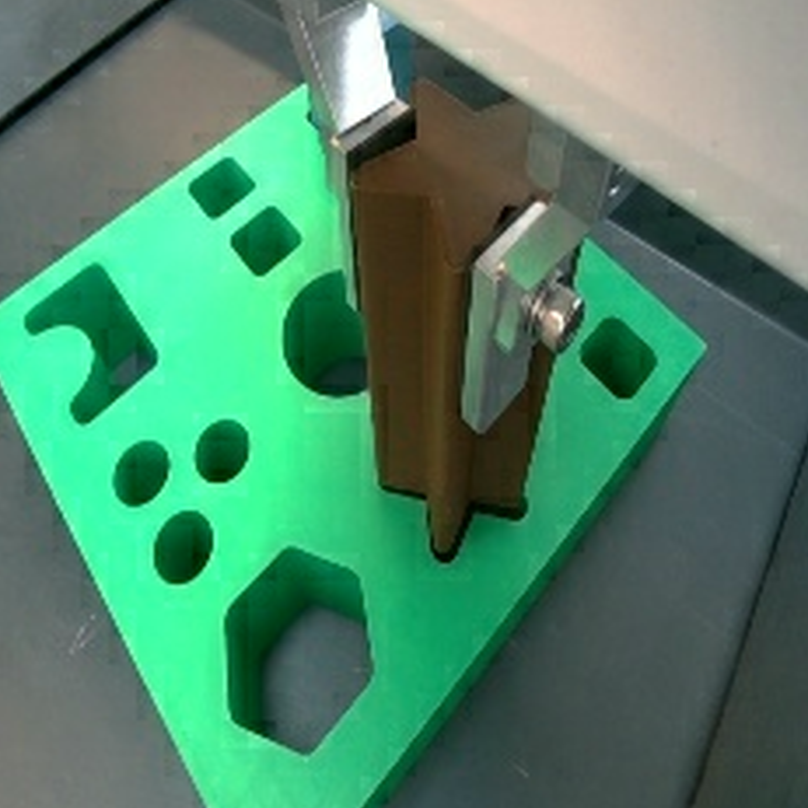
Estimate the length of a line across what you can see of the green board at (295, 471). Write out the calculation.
Real size ≈ 24.0 cm
Edge pixels: (36, 277), (506, 629)
Apparent size = √((506 - 36)² + (629 - 277)²) = 587 px
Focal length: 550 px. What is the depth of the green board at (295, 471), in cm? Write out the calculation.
Distance from the camera = focal length · real size / apparent size = 550 · 24.0 / 587 = 22.5 cm
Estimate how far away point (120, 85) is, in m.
0.39
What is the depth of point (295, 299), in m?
0.24
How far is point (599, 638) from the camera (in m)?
0.23
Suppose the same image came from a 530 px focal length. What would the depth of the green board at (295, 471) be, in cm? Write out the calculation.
Distance from the camera = focal length · real size / apparent size = 530 · 24.0 / 587 = 21.7 cm
